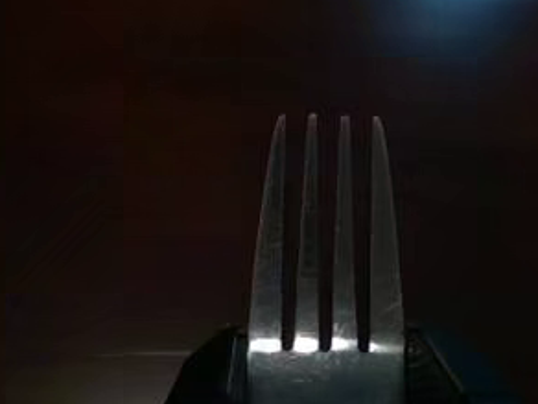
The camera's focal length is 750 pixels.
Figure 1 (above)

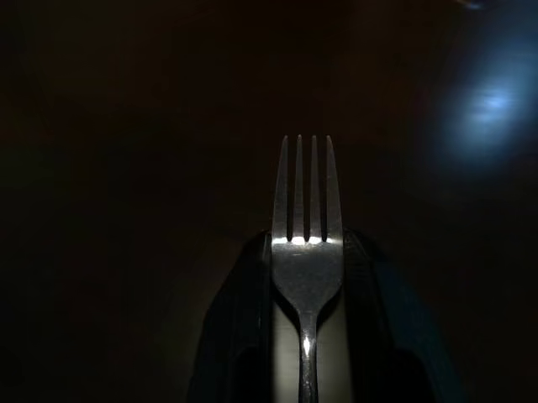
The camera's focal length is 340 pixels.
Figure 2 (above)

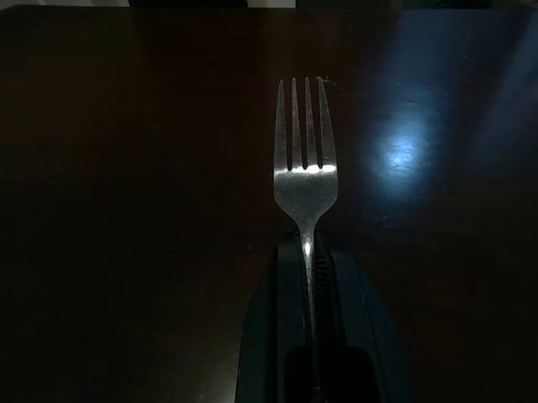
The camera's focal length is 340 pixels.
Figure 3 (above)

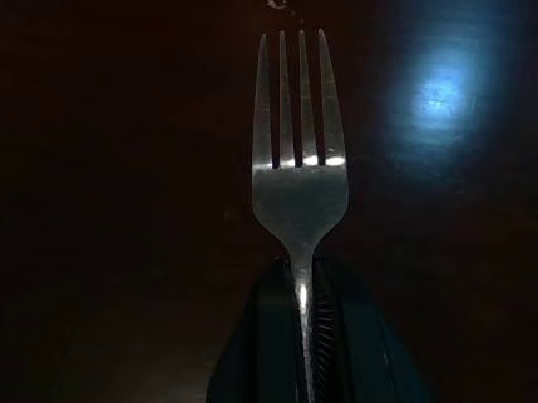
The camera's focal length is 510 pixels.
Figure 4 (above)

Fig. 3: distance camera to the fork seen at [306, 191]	118 mm
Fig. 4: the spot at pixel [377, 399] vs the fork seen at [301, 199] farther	the fork seen at [301, 199]
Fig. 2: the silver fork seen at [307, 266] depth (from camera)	97 mm
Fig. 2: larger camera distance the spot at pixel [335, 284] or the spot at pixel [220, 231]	the spot at pixel [220, 231]
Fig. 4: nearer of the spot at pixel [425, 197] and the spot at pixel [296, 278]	the spot at pixel [296, 278]
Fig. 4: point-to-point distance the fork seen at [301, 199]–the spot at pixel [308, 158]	13 mm
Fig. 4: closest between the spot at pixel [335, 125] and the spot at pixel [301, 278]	the spot at pixel [301, 278]
